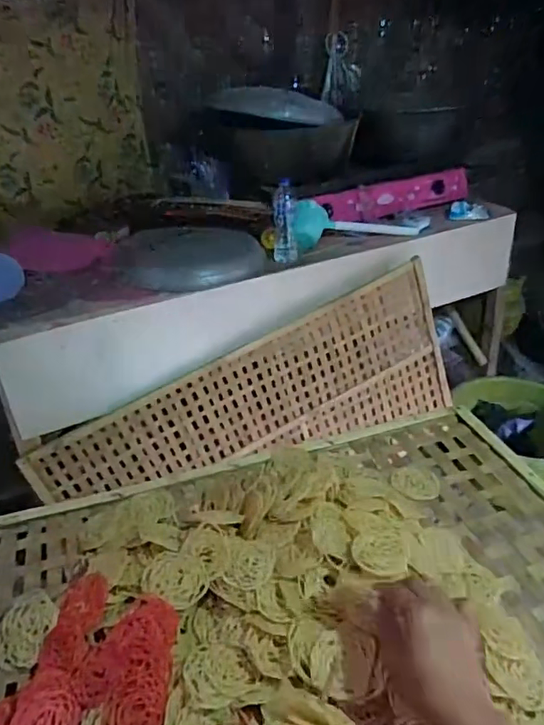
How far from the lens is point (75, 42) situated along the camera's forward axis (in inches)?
68.15

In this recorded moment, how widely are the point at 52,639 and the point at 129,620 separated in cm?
9.5

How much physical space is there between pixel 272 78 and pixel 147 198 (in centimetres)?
84.6

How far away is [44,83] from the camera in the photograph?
1.71 meters

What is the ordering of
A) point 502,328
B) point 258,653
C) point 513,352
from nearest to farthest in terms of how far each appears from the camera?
1. point 258,653
2. point 502,328
3. point 513,352

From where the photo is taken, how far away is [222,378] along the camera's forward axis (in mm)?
1548

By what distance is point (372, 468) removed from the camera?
0.83m

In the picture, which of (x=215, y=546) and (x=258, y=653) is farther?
(x=215, y=546)

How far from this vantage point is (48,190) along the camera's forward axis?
181.9cm

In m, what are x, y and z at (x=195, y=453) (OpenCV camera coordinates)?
(-0.222, 0.263, 1.571)

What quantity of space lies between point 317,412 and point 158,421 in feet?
1.67

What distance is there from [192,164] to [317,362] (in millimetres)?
899

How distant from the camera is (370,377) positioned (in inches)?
69.30

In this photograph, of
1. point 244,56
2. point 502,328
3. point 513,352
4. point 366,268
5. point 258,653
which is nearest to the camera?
point 258,653

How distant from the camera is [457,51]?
2.33 metres

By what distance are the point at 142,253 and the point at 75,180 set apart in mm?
562

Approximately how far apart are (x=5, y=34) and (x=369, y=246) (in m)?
1.23

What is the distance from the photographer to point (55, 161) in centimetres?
180.8

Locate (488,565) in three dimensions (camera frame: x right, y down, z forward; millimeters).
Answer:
(273, 256, 686)

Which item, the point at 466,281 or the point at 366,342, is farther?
the point at 466,281

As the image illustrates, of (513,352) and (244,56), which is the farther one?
(513,352)

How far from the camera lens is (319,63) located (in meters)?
2.13

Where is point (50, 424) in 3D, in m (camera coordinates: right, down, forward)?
(-0.567, 0.159, 1.386)
